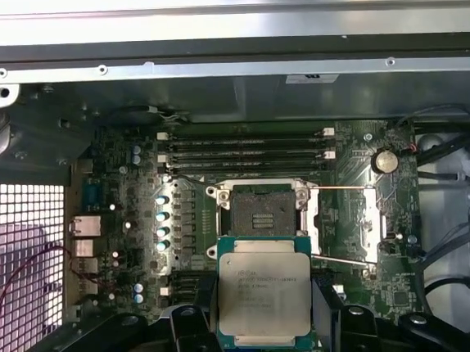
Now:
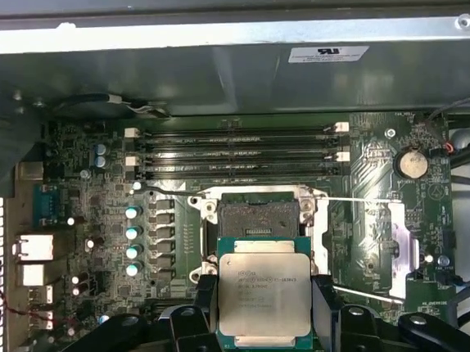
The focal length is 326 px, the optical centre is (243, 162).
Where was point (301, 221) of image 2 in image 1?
[297, 207]
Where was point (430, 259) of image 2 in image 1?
[400, 236]
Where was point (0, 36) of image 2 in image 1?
[108, 70]
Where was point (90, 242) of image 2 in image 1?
[127, 224]
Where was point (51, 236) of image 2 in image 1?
[99, 217]
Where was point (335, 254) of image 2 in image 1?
[324, 234]
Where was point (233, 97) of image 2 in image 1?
[244, 109]
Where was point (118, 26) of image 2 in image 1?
[180, 64]
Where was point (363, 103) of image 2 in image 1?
[346, 113]
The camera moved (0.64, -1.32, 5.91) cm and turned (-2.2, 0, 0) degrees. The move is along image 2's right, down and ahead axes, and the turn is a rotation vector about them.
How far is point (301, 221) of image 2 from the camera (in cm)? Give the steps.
Same point in image 1: (297, 207)
Lens distortion: small
Corrected for the turn = (297, 207) rotated by (2.2, 0, 0) degrees = (297, 194)
Shift in y = 194 - 221 = -27 px
Pixels from centre = 194 - 162 = 32 px
Depth = (focal length * move down - pixels from centre * move ahead) / shift = (326 * (-1.32) - 32 * 5.91) / (-27) = (-430.32 - 189.12) / (-27) = -619.44 / (-27) = 22.9 cm
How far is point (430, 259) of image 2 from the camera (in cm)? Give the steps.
Same point in image 1: (400, 236)
Lens distortion: small
Corrected for the turn = (400, 236) rotated by (2.2, 0, 0) degrees = (399, 223)
Shift in y = 223 - 259 = -36 px
Pixels from centre = 223 - 162 = 61 px
Depth = (focal length * move down - pixels from centre * move ahead) / shift = (326 * (-1.32) - 61 * 5.91) / (-36) = (-430.32 - 360.51) / (-36) = -790.83 / (-36) = 22.0 cm
